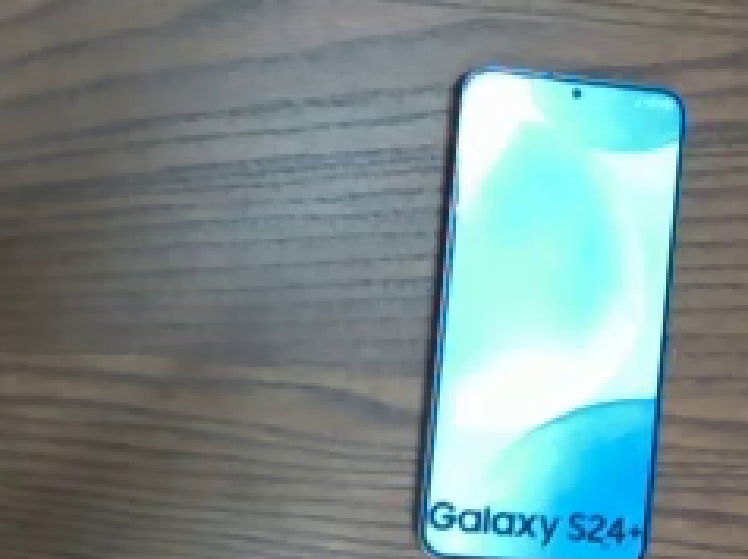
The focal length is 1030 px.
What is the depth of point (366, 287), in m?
0.331
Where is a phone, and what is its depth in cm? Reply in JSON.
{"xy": [567, 146], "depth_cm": 32.9}
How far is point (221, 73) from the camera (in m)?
0.329
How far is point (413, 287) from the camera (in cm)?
33.2
